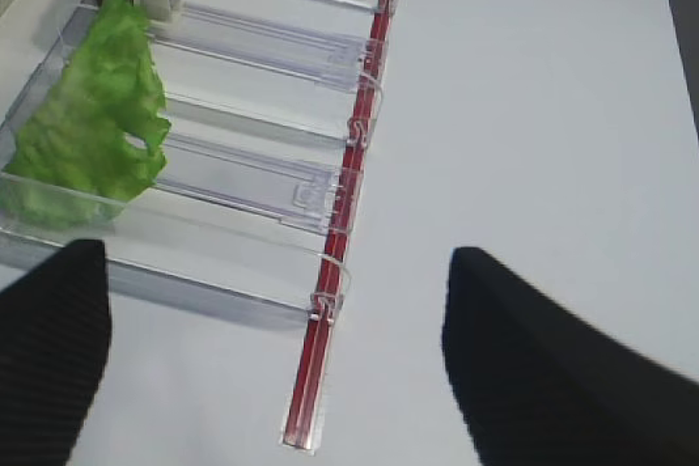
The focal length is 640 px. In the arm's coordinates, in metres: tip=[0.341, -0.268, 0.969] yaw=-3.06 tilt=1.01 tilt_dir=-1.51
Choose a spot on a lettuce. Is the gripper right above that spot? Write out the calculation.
Lettuce: pixel (93, 118)
Where the gripper would land: (266, 454)
Offset right in the image ~ -0.078 m
Offset up in the image ~ 0.122 m
Image right, in the arm's axes = (cos(yaw), sin(yaw)) = (cos(-3.06), sin(-3.06)) = (-0.997, -0.082)
Image up, in the arm's axes = (-sin(yaw), cos(yaw)) = (0.082, -0.997)
Move = offset right * image right + offset up * image up = -0.078 * (-0.997, -0.082) + 0.122 * (0.082, -0.997) = (0.088, -0.115) m
Target = tip + move = (0.341, -0.268) + (0.088, -0.115) = (0.429, -0.383) m
Distance to move = sqrt(0.088**2 + (-0.115)**2) = 0.145 m
Lined up (within 0.02 m)? 0.145 >= 0.02, so no
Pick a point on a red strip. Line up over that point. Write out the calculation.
Red strip: pixel (335, 244)
Where the gripper would land: (266, 454)
Offset right in the image ~ 0.034 m
Offset up in the image ~ 0.097 m
Image right, in the arm's axes = (cos(yaw), sin(yaw)) = (cos(-3.06), sin(-3.06)) = (-0.997, -0.082)
Image up, in the arm's axes = (-sin(yaw), cos(yaw)) = (0.082, -0.997)
Move = offset right * image right + offset up * image up = 0.034 * (-0.997, -0.082) + 0.097 * (0.082, -0.997) = (-0.026, -0.099) m
Target = tip + move = (0.341, -0.268) + (-0.026, -0.099) = (0.315, -0.367) m
Distance to move = sqrt((-0.026)**2 + (-0.099)**2) = 0.102 m
Already lined up (within 0.02 m)? 0.102 >= 0.02, so no
